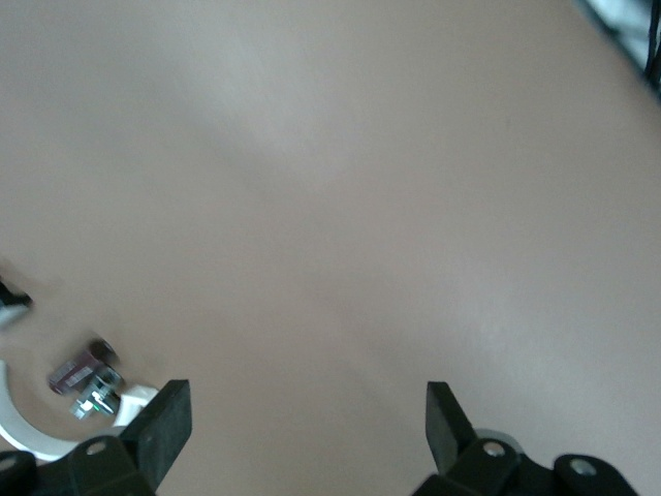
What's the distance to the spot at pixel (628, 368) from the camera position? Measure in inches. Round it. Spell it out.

sixteen inches

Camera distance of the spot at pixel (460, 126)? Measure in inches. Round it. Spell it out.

fifteen inches

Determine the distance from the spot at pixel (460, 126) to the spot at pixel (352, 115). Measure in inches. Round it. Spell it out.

four inches

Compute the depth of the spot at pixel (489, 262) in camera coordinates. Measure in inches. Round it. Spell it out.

sixteen inches

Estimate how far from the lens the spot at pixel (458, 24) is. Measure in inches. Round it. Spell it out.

fifteen inches

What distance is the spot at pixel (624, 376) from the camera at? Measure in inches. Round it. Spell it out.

sixteen inches

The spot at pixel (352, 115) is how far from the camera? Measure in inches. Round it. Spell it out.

fifteen inches

